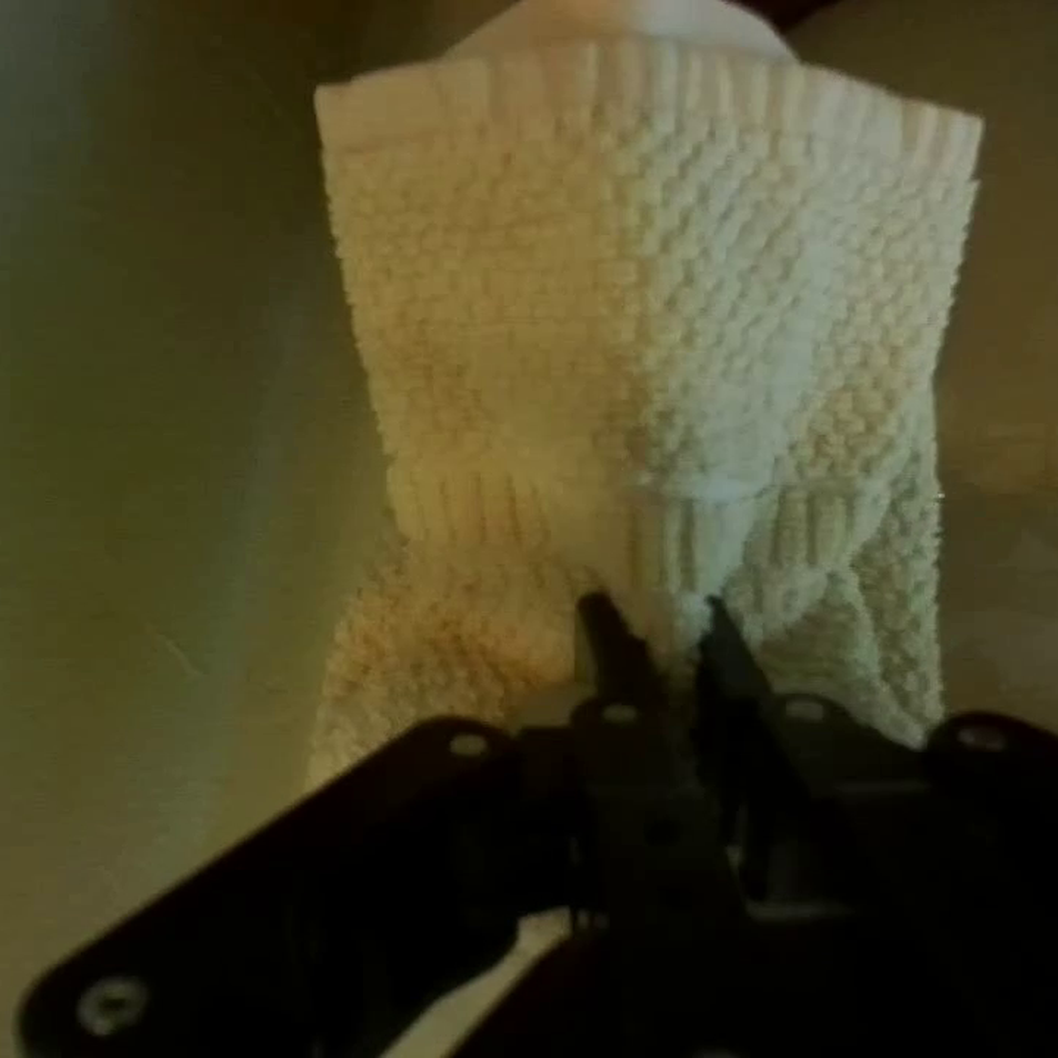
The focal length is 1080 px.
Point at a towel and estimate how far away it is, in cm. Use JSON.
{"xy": [648, 294], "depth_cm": 14.8}
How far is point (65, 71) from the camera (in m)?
0.379
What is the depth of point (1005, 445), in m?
0.252
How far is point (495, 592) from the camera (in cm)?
17.2
